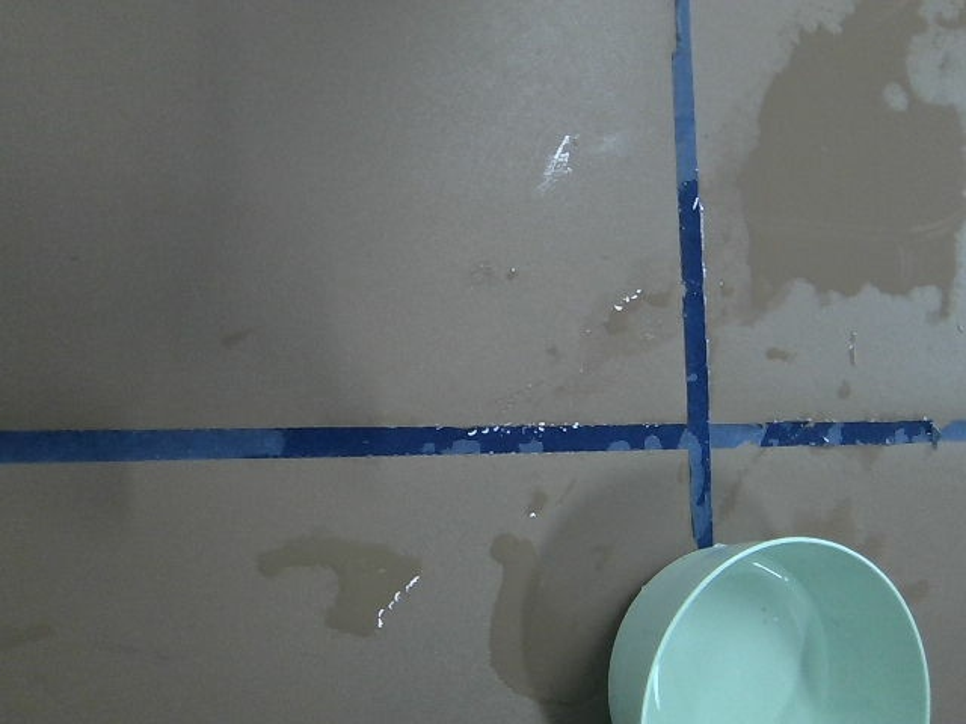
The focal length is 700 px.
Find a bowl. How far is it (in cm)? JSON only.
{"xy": [787, 629], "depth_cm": 27.6}
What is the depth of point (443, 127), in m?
0.257
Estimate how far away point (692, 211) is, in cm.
28.7
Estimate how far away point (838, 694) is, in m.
0.273
